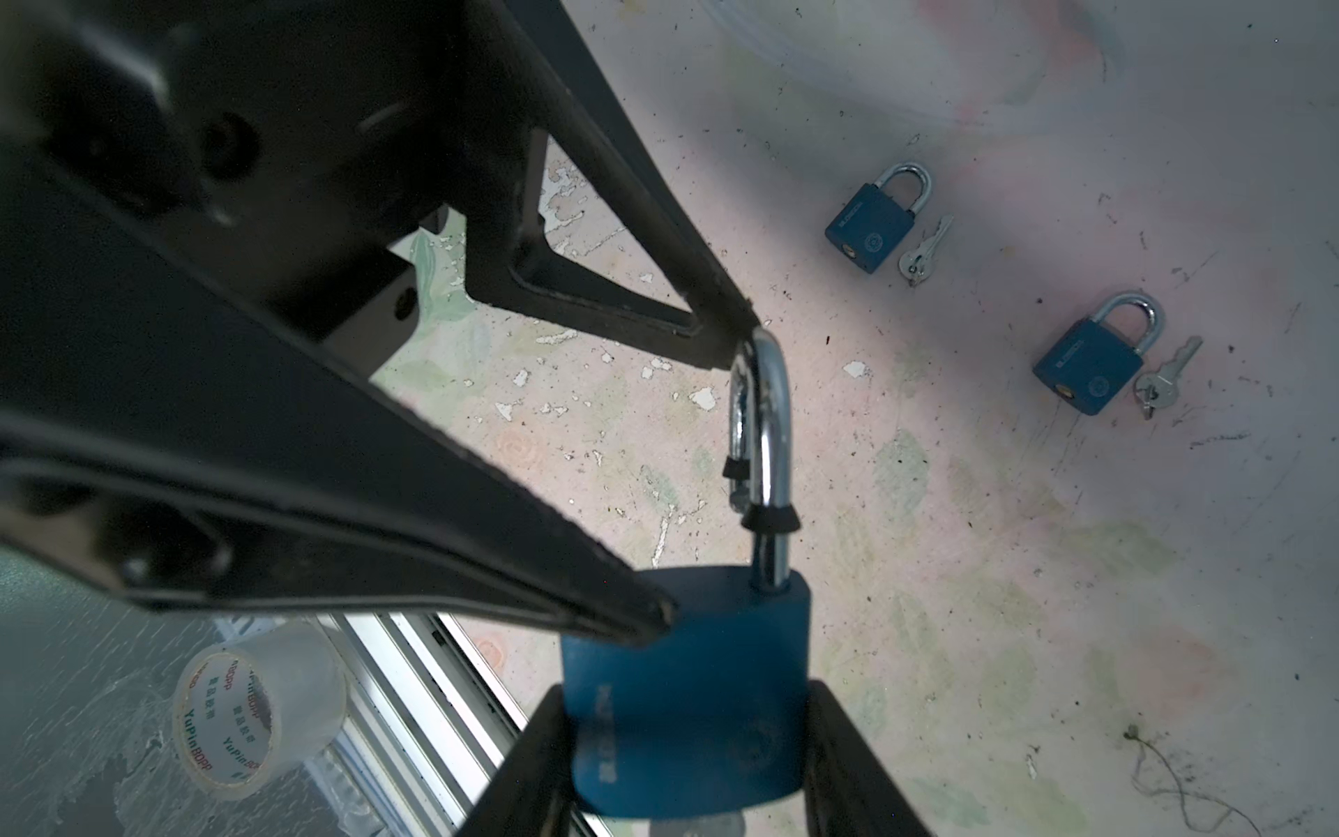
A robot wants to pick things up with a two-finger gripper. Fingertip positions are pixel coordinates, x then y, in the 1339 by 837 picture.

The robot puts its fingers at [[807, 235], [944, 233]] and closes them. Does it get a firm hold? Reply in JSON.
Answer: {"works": false, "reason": "slips"}

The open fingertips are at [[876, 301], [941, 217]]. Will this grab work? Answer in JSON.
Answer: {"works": false, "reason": "misses"}

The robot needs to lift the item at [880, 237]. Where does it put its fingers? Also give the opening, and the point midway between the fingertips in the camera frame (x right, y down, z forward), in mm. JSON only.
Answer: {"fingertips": [[831, 271], [911, 190]], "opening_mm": 62, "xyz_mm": [112, -114, 279]}

